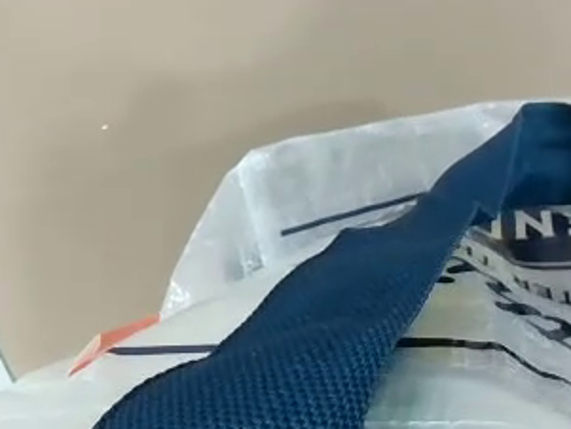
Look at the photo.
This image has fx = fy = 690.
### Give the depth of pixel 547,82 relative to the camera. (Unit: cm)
Roughly 31.9 centimeters.

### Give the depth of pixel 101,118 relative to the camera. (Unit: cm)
Roughly 33.4 centimeters.

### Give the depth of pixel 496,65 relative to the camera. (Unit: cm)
Roughly 31.8 centimeters.

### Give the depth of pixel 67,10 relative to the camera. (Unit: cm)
Roughly 31.9 centimeters.

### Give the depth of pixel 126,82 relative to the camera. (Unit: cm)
Roughly 32.9 centimeters.

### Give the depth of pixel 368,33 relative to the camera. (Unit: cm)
Roughly 31.7 centimeters.

